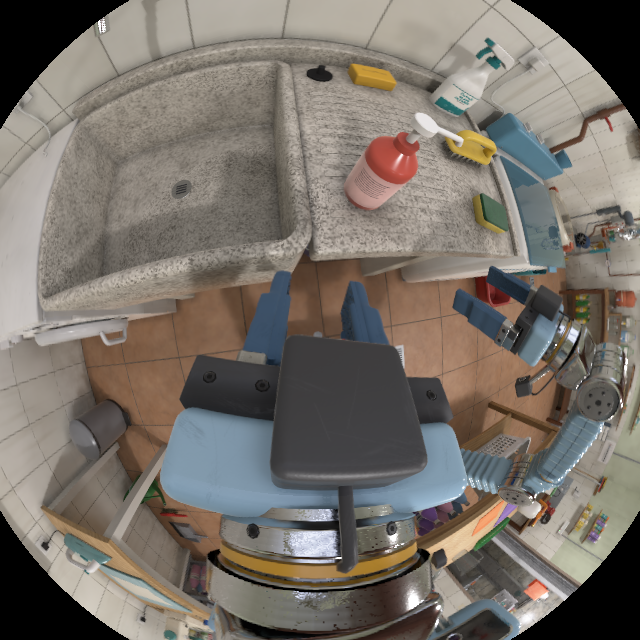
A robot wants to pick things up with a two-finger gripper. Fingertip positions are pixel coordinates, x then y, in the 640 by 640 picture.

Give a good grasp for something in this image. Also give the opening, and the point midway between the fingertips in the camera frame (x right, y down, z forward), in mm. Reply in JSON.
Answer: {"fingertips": [[405, 122], [427, 157]], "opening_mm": 49, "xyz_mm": [101, -190, 166]}

